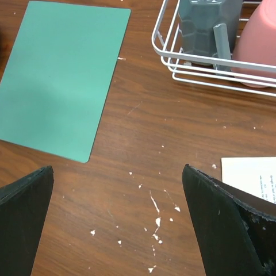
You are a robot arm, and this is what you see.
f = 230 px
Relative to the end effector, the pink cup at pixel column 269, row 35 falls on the right.
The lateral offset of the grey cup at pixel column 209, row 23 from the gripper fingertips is eleven centimetres to the right.
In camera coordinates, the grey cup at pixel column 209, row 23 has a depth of twenty-eight centimetres.
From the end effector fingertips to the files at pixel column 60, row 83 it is thirty-four centimetres.
